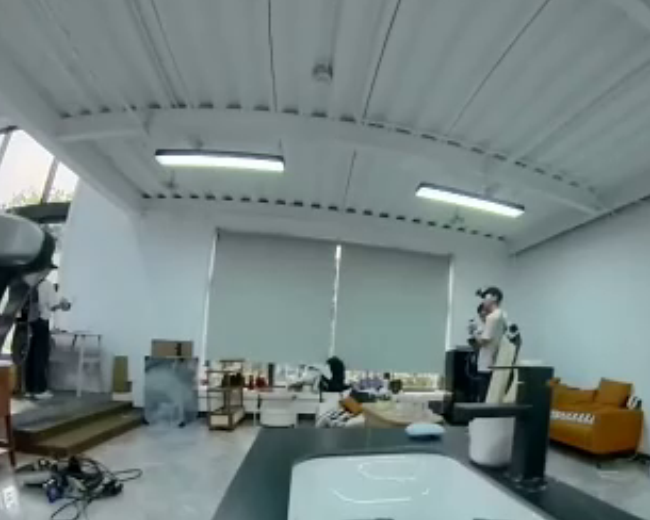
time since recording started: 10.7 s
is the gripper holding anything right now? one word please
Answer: nothing
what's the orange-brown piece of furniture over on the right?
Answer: a sofa
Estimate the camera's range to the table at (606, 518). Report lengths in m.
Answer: 0.18
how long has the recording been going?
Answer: 10.7 seconds
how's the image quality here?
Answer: it's a bit soft and blurry, so small details in the background are hard to make out.
